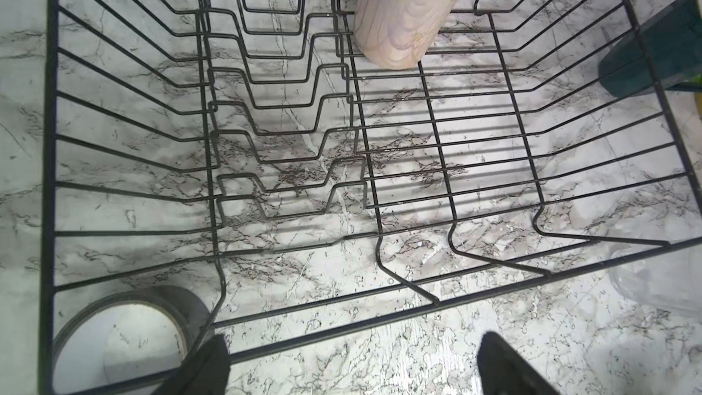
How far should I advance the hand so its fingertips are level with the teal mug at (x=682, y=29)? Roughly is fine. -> Ignoring sideways offset, the teal mug at (x=682, y=29) is ahead of the fingertips along the gripper's axis by 11 inches.
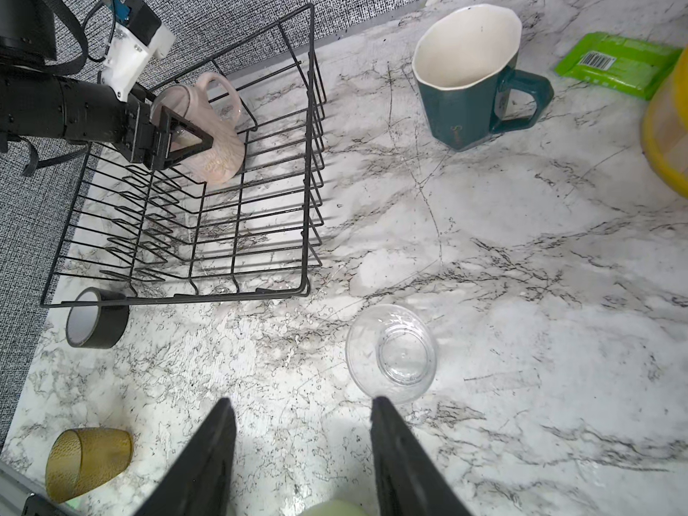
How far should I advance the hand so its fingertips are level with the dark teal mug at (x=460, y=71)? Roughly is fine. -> Ignoring sideways offset, the dark teal mug at (x=460, y=71) is ahead of the fingertips along the gripper's axis by 11 inches.
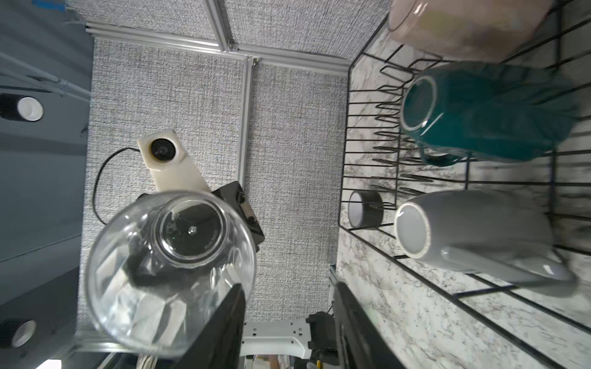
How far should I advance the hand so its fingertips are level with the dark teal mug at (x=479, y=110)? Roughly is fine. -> Ignoring sideways offset, the dark teal mug at (x=479, y=110) is ahead of the fingertips along the gripper's axis by 5 inches.
